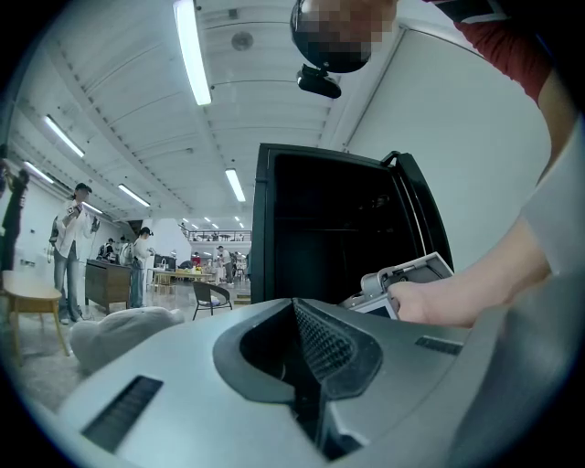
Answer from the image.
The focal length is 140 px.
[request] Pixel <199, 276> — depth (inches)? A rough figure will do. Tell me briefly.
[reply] The camera sees pixel <199, 276> at a depth of 126 inches.
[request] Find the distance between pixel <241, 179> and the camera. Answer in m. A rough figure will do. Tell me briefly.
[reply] Seen from the camera, pixel <241, 179> lies at a depth of 3.56 meters.
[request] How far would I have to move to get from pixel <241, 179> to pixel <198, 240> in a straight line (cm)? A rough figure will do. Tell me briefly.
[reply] Straight-line distance, pixel <241, 179> to pixel <198, 240>: 285 centimeters.
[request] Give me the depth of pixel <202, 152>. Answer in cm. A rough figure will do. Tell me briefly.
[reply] From where the picture was taken, pixel <202, 152> is about 243 centimeters away.
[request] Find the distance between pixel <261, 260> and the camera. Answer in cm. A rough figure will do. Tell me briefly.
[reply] The camera sees pixel <261, 260> at a depth of 21 centimeters.
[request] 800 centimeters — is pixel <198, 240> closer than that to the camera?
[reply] Yep.
